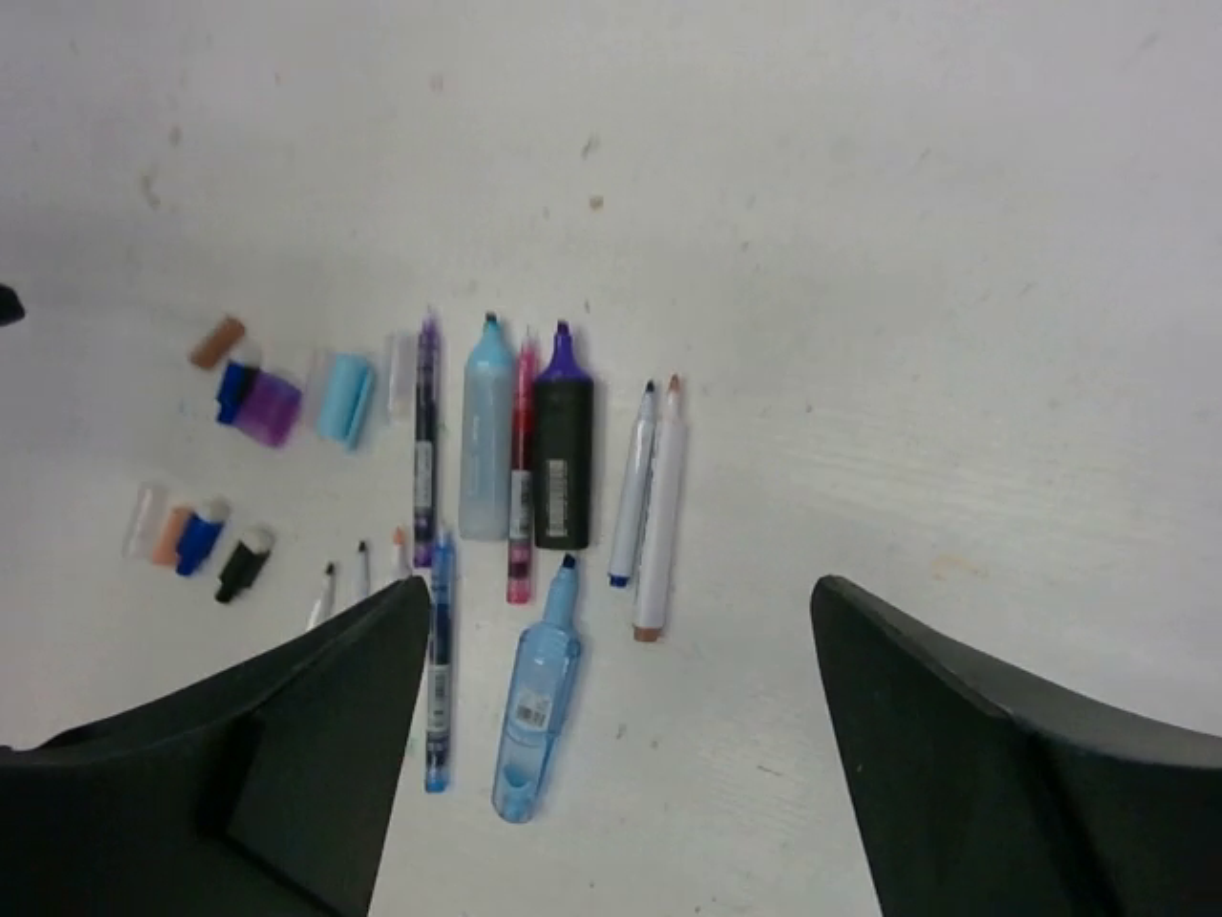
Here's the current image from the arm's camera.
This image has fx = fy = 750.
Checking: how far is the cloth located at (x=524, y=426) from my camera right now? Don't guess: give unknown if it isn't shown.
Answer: unknown
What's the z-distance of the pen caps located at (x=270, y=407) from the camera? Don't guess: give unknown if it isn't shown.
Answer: Roughly 0.366 meters.
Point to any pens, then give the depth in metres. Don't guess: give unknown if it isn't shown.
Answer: (x=485, y=430), 0.331 meters
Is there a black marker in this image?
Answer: Yes
